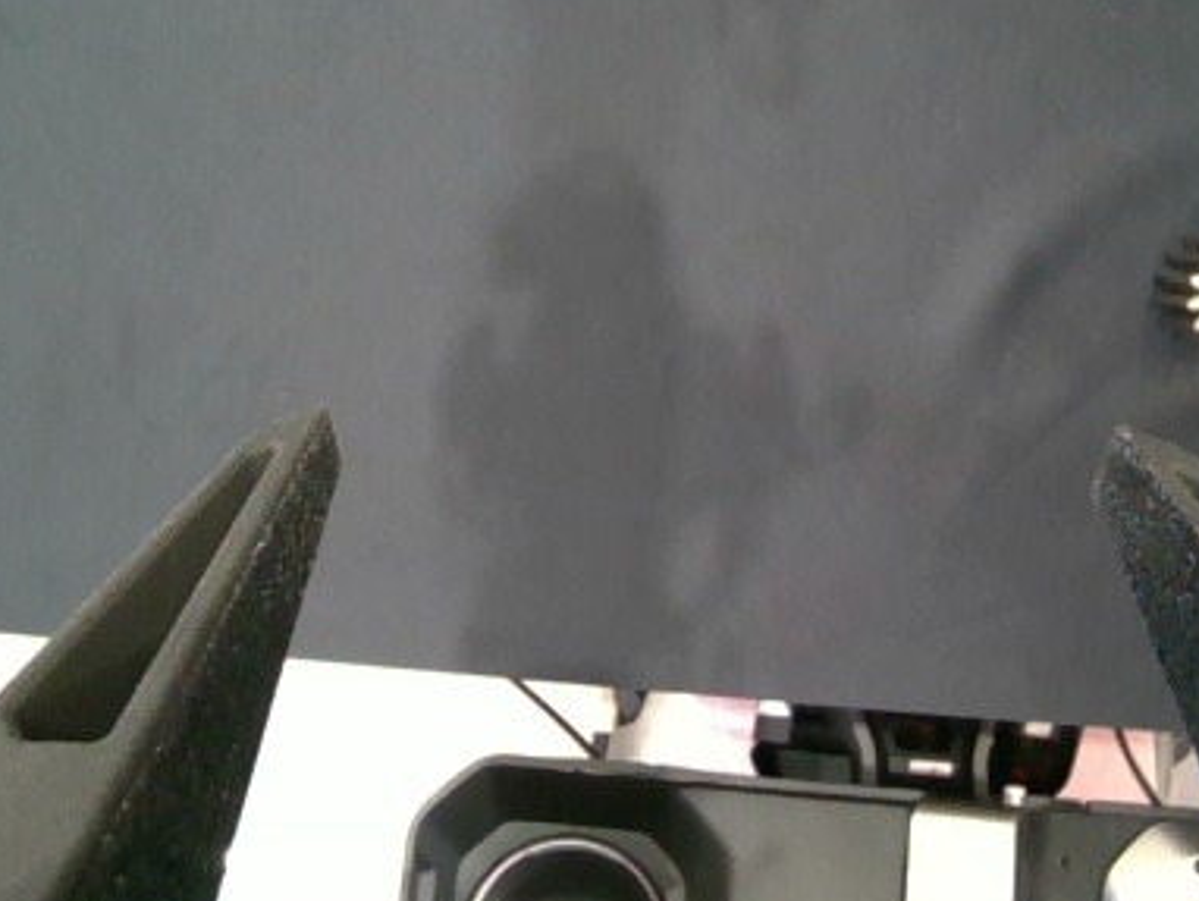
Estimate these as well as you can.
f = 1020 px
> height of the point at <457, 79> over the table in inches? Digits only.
0.0
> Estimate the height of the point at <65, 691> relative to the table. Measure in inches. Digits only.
11.8
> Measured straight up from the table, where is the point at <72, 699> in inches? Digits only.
11.8
